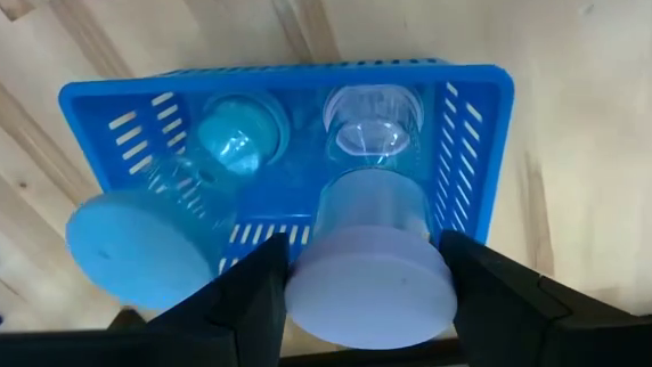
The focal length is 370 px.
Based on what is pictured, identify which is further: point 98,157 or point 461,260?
point 98,157

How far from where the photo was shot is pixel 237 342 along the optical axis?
61 millimetres

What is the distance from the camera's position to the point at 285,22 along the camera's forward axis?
16.3 cm

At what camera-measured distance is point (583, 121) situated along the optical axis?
16.6 centimetres

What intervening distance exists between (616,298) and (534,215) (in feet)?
0.284

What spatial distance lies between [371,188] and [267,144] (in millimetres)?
74

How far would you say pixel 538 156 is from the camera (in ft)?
0.587

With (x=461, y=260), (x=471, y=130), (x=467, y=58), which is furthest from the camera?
(x=467, y=58)

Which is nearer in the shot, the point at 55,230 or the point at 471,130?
the point at 471,130

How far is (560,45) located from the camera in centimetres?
15.1

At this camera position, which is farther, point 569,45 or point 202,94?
point 202,94

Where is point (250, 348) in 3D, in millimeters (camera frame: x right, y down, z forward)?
(-14, 30, 68)

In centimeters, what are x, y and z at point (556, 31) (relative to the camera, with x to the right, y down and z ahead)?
(9.4, -6.2, 14.9)

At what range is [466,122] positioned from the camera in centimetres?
14.1

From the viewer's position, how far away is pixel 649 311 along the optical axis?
0.222 meters

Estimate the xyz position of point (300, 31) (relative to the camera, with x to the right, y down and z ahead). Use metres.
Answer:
(-0.011, -0.067, 0.164)

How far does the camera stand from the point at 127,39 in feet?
0.586

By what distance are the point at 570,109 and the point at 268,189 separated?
0.510 feet

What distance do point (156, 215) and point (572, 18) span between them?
6.64 inches

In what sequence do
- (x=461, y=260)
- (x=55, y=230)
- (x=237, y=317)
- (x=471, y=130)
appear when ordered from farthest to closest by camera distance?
(x=55, y=230), (x=471, y=130), (x=461, y=260), (x=237, y=317)

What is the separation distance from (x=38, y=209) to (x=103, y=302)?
0.320 ft

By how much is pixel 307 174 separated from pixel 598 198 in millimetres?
153

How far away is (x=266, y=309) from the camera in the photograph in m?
0.076
